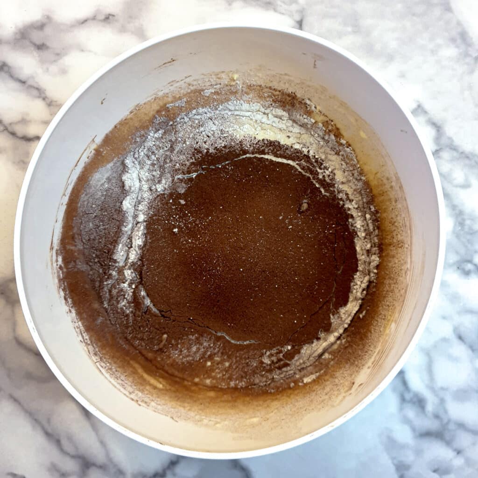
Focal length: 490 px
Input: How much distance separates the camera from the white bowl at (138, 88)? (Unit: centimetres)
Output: That's 29.8 centimetres.
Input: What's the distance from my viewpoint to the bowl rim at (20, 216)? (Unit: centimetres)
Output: Around 27.0 centimetres.
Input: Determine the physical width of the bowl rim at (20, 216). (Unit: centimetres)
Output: Just about 24.5 centimetres.
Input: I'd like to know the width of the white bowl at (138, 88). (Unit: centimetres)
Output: It measures about 25.1 centimetres.
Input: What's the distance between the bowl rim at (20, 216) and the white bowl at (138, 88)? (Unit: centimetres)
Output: Somewhere around 10.3 centimetres.
